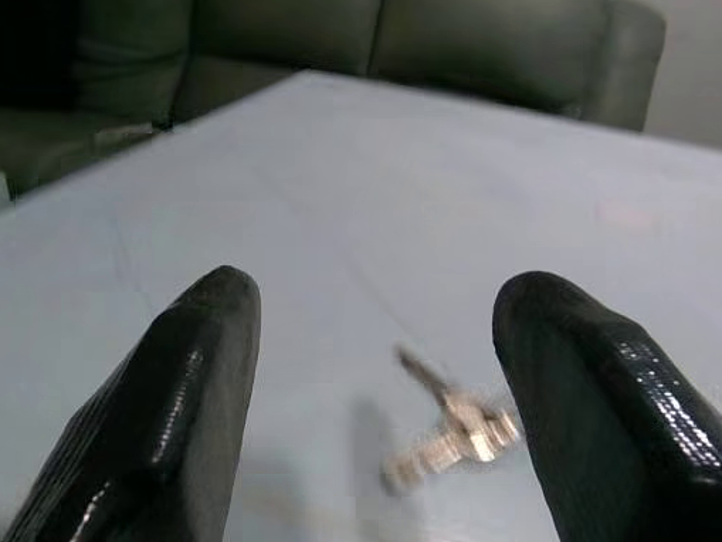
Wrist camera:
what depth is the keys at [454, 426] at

21.7 cm

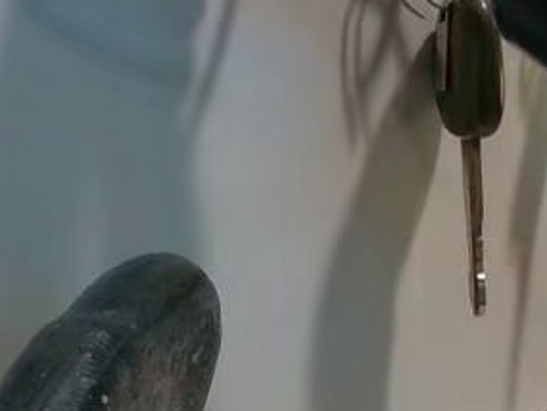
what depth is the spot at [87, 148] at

14.8 cm

